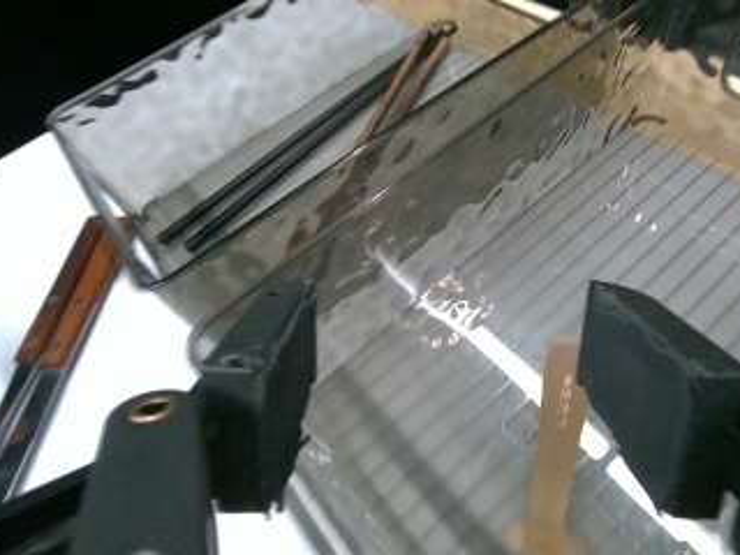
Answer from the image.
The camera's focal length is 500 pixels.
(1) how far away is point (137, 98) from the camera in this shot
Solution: 11.3in
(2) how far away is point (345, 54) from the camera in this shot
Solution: 13.4in
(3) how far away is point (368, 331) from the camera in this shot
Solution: 9.1in
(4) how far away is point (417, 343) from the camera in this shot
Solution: 9.0in
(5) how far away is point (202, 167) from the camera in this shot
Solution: 13.1in
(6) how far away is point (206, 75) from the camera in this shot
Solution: 11.8in
